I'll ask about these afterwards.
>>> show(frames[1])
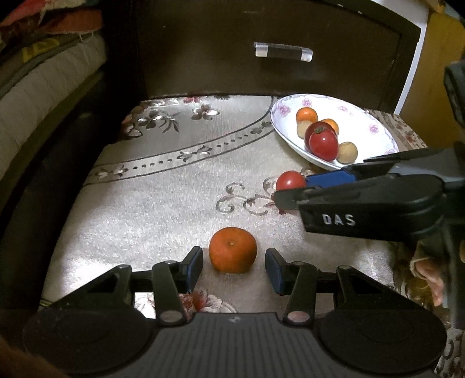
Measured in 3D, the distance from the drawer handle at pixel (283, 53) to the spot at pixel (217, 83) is 0.117 m.
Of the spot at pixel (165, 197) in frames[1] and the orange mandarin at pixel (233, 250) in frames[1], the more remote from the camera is the spot at pixel (165, 197) in frames[1].
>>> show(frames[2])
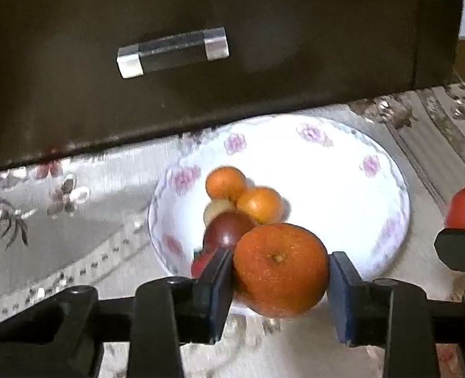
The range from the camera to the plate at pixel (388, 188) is 0.293 m.
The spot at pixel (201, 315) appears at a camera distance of 0.103 m.
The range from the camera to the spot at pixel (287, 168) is 0.345 m.
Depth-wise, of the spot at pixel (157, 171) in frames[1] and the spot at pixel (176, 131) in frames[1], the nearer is the spot at pixel (157, 171) in frames[1].
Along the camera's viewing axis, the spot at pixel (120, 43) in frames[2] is 0.332 m out.
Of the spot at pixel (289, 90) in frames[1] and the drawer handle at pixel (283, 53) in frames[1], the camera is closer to the drawer handle at pixel (283, 53) in frames[1].
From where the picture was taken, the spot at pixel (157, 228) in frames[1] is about 0.179 m away.
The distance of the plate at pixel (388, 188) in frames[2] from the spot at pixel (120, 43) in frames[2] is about 0.235 m.
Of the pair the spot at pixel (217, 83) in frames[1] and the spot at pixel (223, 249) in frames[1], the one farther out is the spot at pixel (217, 83) in frames[1].
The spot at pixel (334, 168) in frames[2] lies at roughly 0.332 m from the camera.
